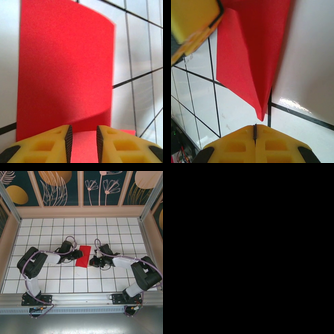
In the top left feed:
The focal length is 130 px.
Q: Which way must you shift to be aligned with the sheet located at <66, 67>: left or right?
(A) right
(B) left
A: (B)
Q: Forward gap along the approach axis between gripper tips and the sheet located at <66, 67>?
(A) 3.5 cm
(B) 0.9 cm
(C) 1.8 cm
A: (A)
